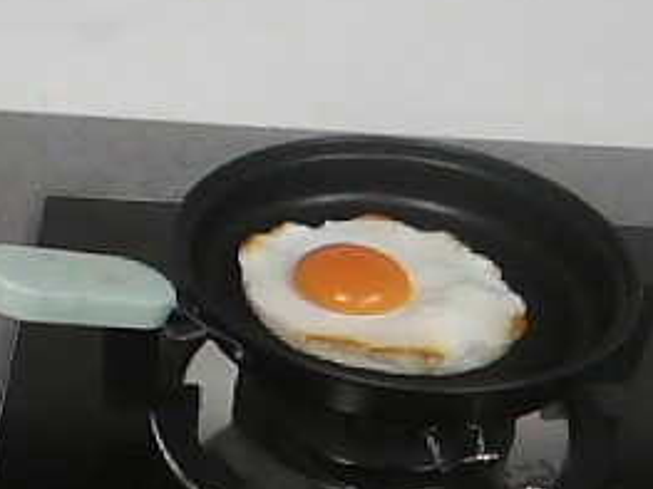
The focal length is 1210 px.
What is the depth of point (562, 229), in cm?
46.2
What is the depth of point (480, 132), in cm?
71.8
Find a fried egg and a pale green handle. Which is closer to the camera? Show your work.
Fried egg: at (371, 294), depth ≈ 42.7 cm
Pale green handle: at (36, 284), depth ≈ 35.1 cm
Compare the depths: 35.1 < 42.7
Closer to the camera: pale green handle
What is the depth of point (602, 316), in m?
0.422
